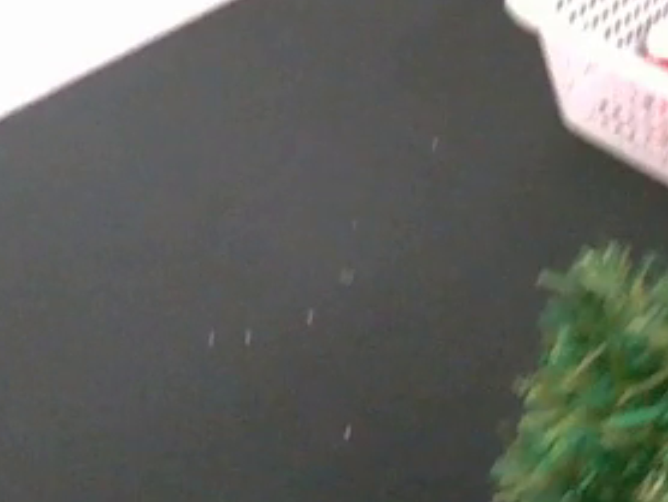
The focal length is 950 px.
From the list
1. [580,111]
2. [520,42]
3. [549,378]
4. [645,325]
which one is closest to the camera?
[645,325]

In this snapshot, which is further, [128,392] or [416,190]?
[416,190]

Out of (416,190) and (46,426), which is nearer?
(46,426)

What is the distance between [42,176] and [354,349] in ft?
0.826

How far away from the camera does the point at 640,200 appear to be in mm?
561

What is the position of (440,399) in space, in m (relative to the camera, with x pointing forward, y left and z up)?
(0.487, -0.054, -0.075)

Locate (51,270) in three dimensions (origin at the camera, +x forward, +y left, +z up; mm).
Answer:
(562, 171, -11)

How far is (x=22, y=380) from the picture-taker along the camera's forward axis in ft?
1.686

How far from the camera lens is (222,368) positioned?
509 mm

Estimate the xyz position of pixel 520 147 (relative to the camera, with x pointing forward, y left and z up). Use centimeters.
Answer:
(59.7, -11.6, 6.5)

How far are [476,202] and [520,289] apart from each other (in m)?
0.068

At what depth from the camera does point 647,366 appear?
232mm

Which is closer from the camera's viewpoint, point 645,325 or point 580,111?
point 645,325

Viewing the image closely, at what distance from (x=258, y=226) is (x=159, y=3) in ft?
0.734

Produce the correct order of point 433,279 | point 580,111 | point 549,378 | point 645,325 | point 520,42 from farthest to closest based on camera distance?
point 520,42
point 580,111
point 433,279
point 549,378
point 645,325

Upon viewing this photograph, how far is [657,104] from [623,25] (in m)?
0.136

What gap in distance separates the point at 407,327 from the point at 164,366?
133mm

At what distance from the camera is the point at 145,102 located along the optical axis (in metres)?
0.657

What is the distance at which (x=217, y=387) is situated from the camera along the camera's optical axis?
501 mm

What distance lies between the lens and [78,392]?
1.658 ft

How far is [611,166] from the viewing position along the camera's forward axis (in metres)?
0.580

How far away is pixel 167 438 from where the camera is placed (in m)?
0.484
